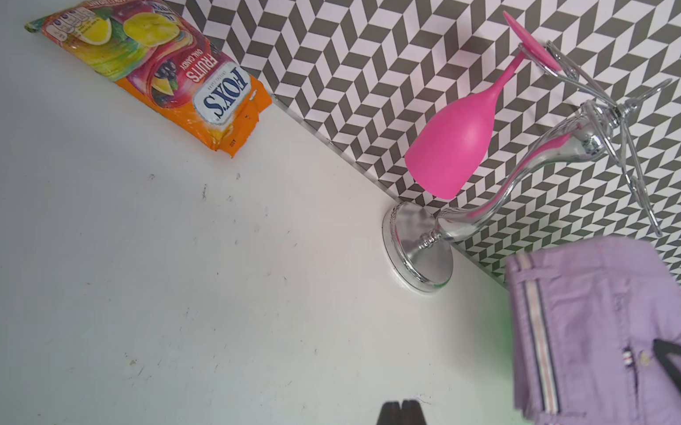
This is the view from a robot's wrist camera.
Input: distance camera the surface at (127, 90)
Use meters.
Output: 0.330
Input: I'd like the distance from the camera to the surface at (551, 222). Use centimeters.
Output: 52.5
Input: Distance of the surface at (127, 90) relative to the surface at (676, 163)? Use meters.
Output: 0.725
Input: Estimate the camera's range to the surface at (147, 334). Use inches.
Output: 9.4
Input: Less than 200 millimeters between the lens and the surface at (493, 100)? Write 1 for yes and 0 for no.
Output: 0
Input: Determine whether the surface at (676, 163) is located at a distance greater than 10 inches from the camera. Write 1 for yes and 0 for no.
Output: 1
